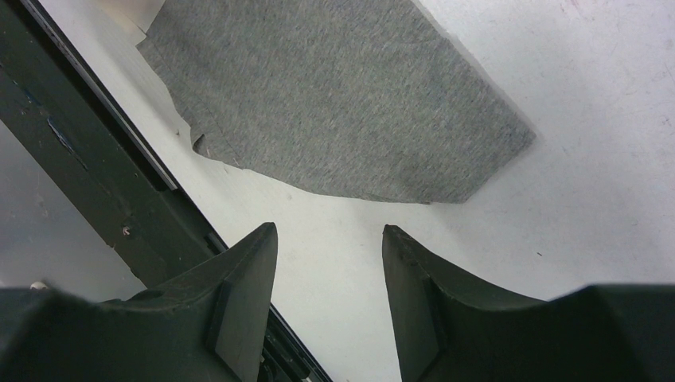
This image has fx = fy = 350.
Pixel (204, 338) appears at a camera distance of 7 cm.
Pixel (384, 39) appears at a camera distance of 19 cm.
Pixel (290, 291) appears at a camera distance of 30 cm.
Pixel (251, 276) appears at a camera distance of 10 cm.
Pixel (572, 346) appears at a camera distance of 4 cm.
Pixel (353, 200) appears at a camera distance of 24 cm.
